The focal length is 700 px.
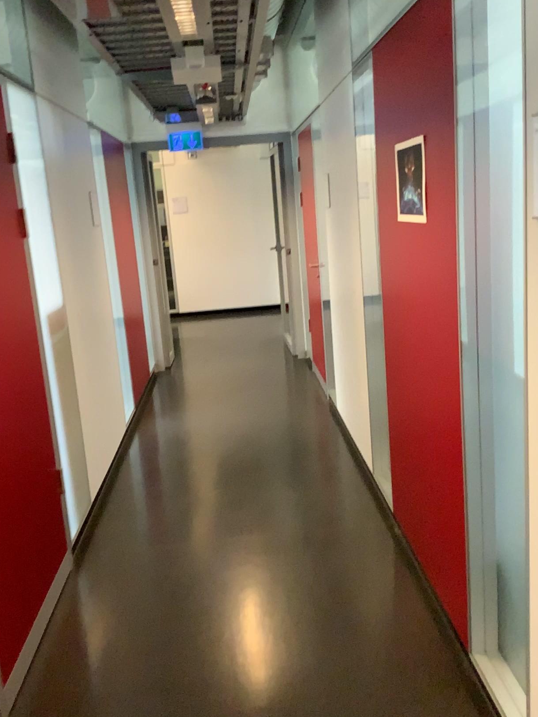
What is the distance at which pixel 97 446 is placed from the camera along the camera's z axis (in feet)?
13.1

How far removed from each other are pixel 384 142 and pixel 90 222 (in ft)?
6.95

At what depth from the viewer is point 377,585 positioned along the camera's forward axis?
9.46ft

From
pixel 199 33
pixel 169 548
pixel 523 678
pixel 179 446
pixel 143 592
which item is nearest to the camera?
pixel 523 678

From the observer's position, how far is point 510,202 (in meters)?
1.79

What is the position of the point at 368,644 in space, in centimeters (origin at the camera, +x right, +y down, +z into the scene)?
(35, 101, 252)

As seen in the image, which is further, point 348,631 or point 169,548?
point 169,548

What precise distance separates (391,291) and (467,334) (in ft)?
2.46

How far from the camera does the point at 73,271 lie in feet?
12.6

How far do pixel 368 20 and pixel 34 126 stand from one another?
1722mm

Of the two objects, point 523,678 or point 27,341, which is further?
point 27,341

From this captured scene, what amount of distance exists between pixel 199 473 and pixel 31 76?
2339mm

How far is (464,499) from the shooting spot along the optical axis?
2225 mm

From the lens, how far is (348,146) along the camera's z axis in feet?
13.0

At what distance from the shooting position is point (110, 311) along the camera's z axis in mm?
4479

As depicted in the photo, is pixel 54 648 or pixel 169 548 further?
pixel 169 548

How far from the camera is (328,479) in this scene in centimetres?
399

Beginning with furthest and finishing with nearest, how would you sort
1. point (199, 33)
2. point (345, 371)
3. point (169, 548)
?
point (345, 371), point (169, 548), point (199, 33)

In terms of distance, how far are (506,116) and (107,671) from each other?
2.18 meters

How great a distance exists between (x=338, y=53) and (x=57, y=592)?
120 inches

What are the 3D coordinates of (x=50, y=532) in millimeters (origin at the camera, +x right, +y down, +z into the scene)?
(-911, 727, 2969)

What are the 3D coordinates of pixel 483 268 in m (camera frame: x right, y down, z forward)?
(0.63, -0.26, 2.03)

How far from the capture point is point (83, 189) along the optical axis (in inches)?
165
